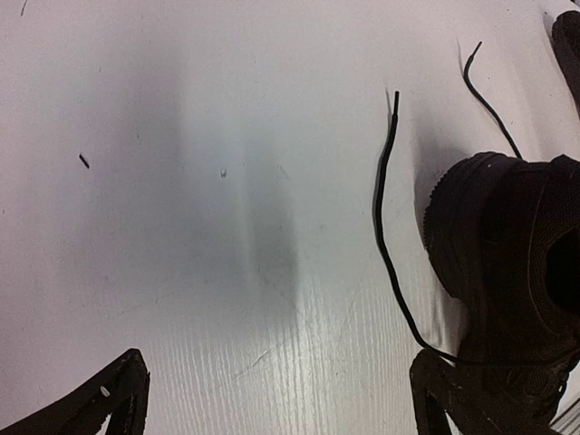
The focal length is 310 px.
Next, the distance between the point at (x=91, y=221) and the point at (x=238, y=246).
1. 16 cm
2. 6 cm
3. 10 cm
3.
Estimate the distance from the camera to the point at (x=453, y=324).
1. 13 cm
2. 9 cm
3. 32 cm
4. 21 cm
4.
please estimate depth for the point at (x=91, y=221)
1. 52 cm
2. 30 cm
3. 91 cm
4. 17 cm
4.
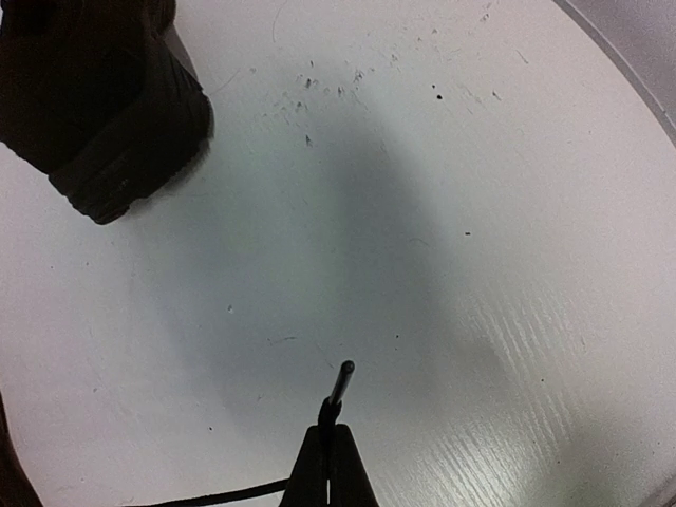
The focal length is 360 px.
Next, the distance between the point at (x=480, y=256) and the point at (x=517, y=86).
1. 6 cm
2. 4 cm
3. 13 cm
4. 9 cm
4.
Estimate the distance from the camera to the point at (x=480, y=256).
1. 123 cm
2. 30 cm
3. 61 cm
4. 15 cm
4.
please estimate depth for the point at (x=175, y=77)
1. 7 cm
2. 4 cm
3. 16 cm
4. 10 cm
3.
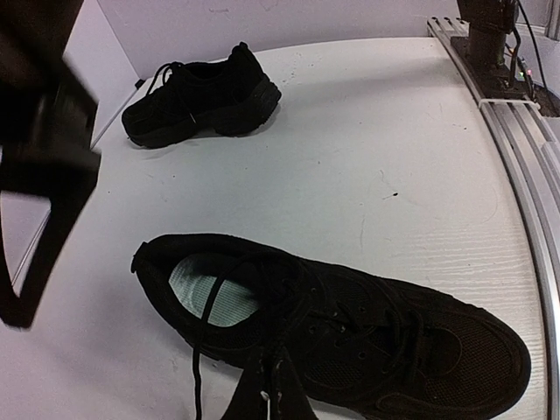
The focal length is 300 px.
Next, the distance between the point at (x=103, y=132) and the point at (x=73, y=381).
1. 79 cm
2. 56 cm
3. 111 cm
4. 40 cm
2.
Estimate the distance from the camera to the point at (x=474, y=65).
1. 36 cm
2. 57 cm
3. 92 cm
1.
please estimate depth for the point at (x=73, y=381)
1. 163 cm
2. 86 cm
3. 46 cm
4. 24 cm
4.
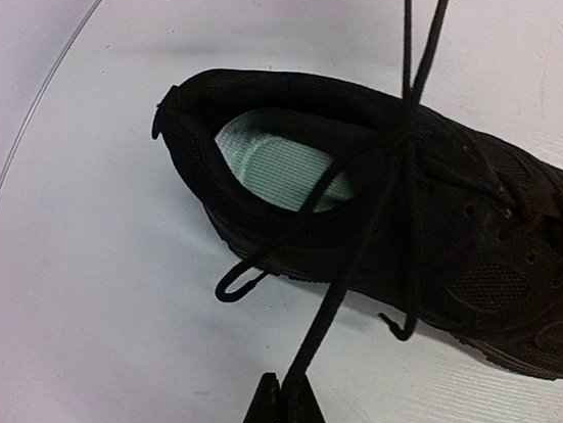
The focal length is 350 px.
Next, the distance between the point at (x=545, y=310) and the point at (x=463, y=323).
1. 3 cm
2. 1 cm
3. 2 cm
1.
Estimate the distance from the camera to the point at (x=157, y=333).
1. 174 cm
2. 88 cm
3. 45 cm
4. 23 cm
4.
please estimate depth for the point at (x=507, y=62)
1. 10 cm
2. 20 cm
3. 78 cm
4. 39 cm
2.
